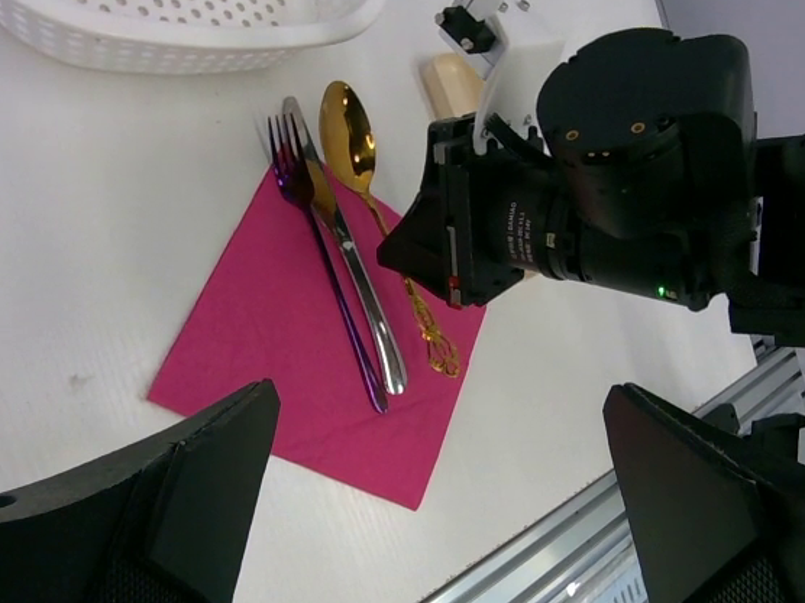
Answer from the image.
From this camera angle, which side of the gold handle @ (443,355) should you search to find the fork @ (288,164): right or left?
=> left
Scrolling through this picture from its upper end, which of the gold utensil @ (351,149) or the gold handle @ (443,355) do you come across first?
=> the gold utensil
If we cropped this photo down to only its left half, would the part of the napkin @ (264,321) still be in it?
=> yes
